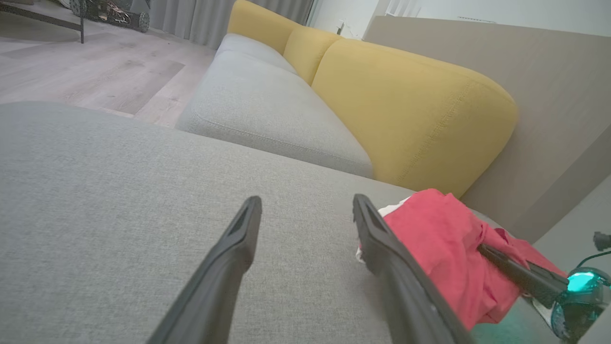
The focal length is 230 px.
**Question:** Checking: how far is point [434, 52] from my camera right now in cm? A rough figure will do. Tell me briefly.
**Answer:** The distance from the camera to point [434, 52] is 106 cm.

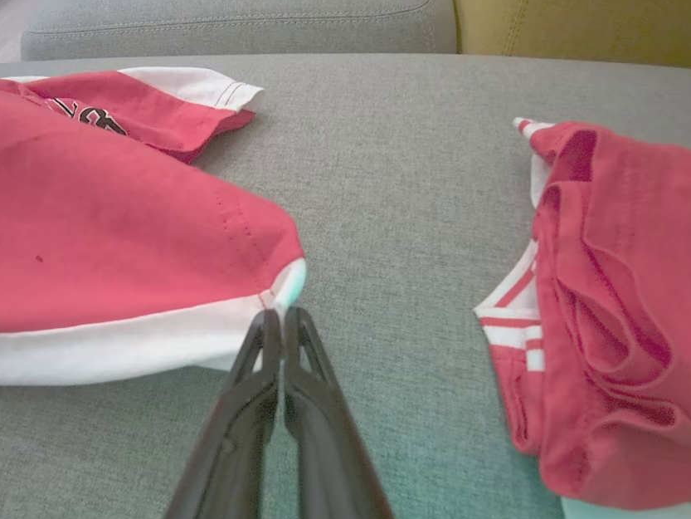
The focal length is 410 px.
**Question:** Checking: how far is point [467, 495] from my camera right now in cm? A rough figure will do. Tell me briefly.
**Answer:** The distance from the camera to point [467, 495] is 13 cm.

